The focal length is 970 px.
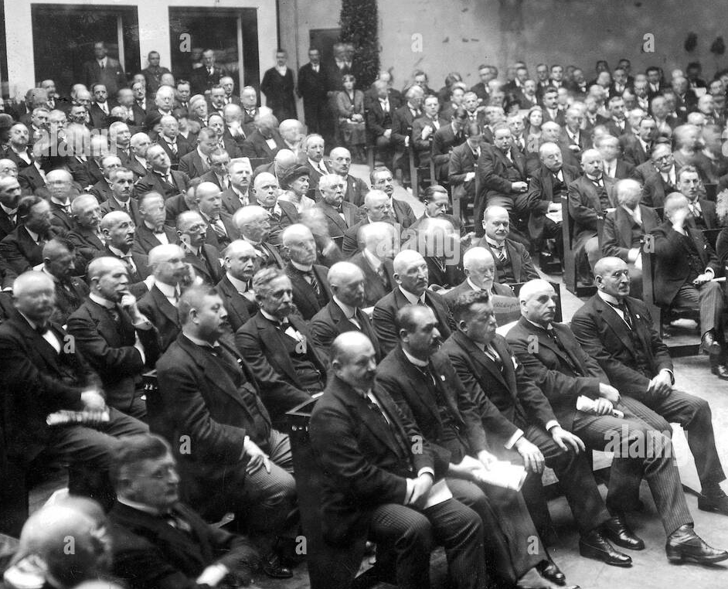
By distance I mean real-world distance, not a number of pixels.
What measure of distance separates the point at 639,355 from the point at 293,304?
162 cm

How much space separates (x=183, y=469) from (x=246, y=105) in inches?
224

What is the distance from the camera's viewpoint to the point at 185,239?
5364 mm

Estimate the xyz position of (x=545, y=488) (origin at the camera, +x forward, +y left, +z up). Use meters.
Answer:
(4.40, -0.83, -0.88)

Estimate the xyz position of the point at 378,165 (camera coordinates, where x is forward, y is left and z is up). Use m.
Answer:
(8.65, -0.13, 1.15)

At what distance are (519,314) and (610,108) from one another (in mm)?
4437

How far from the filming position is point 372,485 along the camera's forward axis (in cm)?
332

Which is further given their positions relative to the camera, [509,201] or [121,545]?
[509,201]

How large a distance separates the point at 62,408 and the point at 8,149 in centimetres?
371

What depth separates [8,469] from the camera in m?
3.75

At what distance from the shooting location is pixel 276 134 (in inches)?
323

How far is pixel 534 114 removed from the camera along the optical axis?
8284 millimetres

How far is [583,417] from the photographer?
4.15 m

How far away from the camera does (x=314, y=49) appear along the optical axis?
1012 centimetres

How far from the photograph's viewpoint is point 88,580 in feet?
9.30

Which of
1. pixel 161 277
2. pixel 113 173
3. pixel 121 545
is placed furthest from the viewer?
pixel 113 173

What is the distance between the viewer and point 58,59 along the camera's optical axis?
27.4ft

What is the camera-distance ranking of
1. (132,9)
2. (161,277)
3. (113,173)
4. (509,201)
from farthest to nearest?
(132,9) > (509,201) > (113,173) > (161,277)

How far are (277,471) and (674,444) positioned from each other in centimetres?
216

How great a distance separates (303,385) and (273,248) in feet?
4.20

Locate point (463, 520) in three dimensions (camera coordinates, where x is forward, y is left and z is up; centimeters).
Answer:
(336, -35, -79)

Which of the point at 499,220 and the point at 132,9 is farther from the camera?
the point at 132,9
